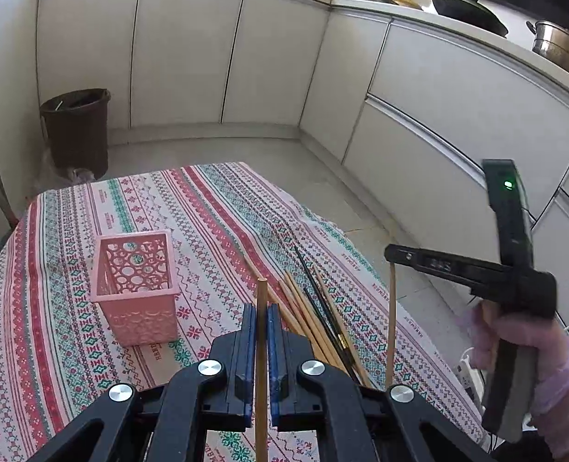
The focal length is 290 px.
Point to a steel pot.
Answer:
(562,51)

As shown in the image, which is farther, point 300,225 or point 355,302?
point 300,225

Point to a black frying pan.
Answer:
(464,8)

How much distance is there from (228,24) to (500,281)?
3.875 ft

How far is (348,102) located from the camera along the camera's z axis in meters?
1.045

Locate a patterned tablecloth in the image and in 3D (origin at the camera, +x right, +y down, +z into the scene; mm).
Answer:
(180, 199), at (-172, -54, 450)

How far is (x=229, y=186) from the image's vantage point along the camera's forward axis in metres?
0.512

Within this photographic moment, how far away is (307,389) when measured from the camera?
7.1 centimetres

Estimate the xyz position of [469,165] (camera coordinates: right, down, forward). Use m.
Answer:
(0.514, -0.185, 0.654)

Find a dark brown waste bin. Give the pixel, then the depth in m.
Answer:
(76,130), 0.674 m

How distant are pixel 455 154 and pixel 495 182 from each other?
641mm

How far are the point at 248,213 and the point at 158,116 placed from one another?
0.870 meters

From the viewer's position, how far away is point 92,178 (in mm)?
743

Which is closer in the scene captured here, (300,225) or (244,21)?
(300,225)

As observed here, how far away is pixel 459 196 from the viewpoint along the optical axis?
27.52 inches

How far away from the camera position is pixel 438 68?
2.161ft

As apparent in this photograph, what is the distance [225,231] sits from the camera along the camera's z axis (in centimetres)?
41.6

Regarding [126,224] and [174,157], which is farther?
[174,157]

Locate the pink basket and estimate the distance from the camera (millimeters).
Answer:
(134, 284), 282 millimeters

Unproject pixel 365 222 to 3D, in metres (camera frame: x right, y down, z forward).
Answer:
(0.302, -0.033, 1.030)

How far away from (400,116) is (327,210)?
0.429 metres

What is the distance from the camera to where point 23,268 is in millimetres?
271
